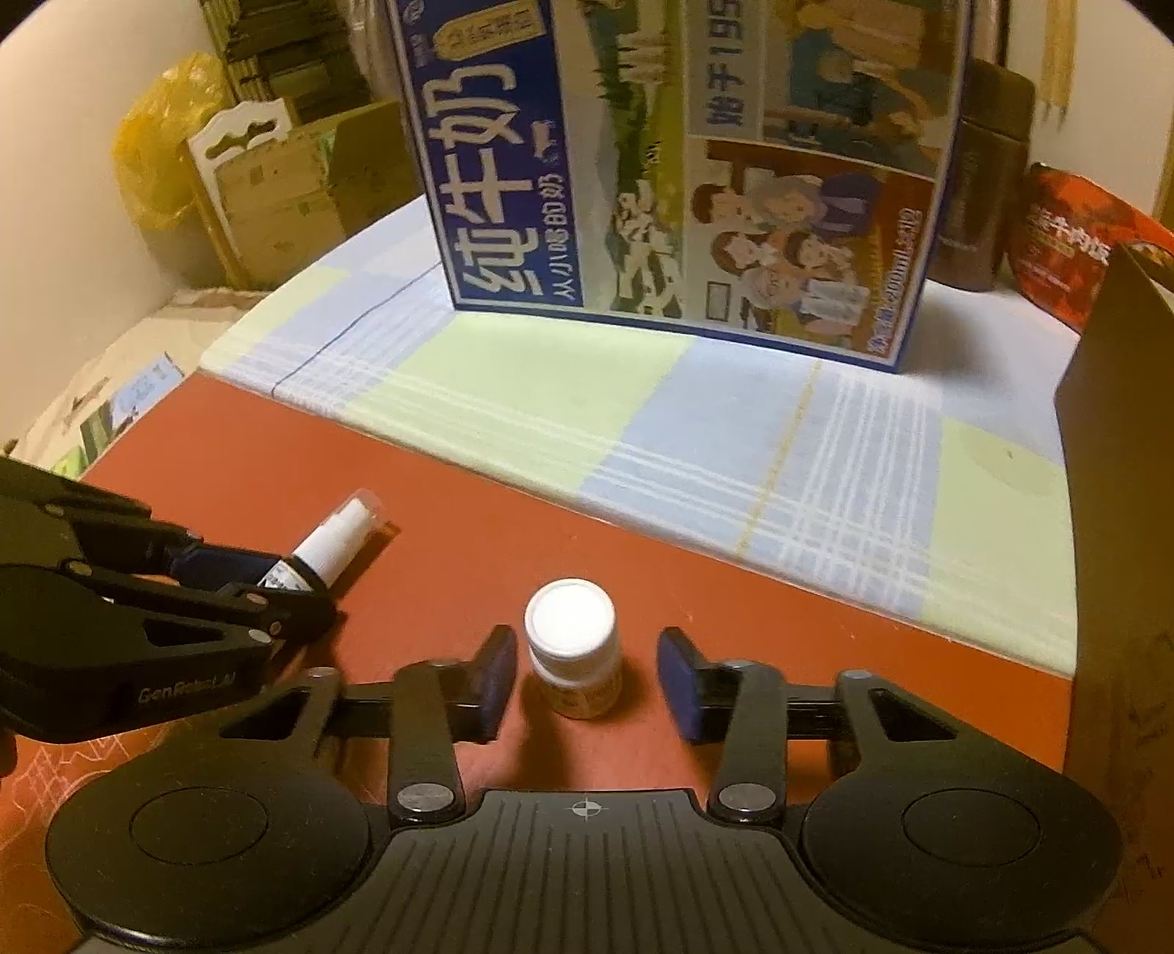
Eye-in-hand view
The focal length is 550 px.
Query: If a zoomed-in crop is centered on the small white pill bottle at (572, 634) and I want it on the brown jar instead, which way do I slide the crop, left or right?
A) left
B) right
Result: B) right
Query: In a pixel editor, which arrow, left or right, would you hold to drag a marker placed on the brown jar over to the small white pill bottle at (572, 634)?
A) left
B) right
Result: A) left
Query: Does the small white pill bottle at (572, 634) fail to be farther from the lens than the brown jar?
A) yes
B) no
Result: A) yes
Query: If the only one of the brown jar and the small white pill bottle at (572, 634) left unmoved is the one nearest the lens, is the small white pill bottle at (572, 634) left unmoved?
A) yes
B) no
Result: A) yes
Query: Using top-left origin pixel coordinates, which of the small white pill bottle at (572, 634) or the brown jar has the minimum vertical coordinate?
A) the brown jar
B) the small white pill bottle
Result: A) the brown jar
